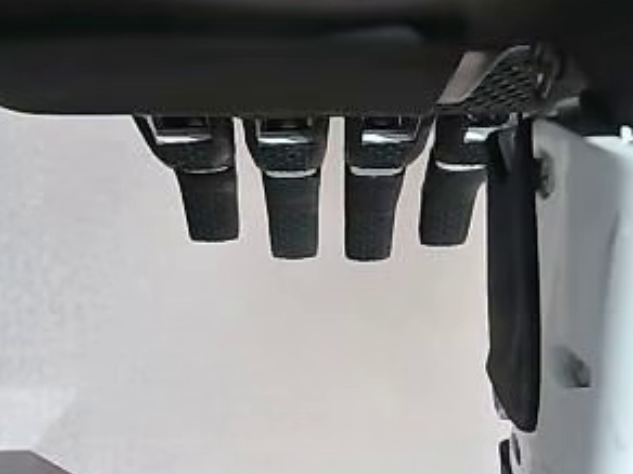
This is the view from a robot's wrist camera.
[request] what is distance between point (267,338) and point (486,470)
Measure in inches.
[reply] Approximately 30.8in.
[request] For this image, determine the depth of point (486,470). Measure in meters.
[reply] It's roughly 1.538m from the lens.
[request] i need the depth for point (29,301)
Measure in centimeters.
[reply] Point (29,301) sits about 77.0cm away.
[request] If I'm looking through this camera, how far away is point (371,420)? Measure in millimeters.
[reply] Roughly 1218mm from the viewpoint.
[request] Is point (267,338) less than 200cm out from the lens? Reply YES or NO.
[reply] YES
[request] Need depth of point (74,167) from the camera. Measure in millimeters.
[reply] Maybe 829mm.
